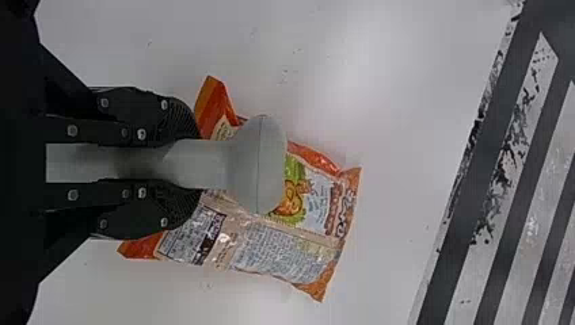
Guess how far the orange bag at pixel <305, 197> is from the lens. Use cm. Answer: Depth: 29.6 cm.
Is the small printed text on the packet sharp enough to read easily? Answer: No, the image is low resolution and the small print is too blurry to read easily.
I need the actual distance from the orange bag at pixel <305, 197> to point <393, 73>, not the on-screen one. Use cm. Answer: It's about 24.5 cm.
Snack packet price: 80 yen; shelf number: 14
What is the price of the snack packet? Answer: 80 yen
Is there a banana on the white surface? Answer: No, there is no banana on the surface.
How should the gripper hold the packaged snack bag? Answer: Gently, without crushing the contents.
